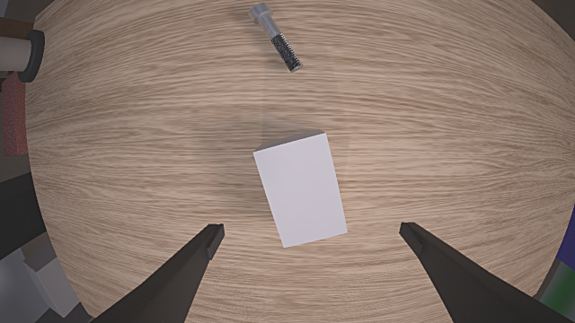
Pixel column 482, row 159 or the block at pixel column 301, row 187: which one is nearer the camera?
The block at pixel column 301, row 187.
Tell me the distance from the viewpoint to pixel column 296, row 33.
Estimated at 16.7 cm.
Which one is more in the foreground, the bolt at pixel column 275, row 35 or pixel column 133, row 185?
The nearer one is the bolt at pixel column 275, row 35.
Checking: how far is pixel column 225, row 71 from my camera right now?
It's 17.6 cm away.
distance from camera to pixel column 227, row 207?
Depth: 20.1 cm.
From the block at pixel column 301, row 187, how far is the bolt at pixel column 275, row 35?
11.8 cm
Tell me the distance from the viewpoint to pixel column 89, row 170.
Looks like 20.0 cm.
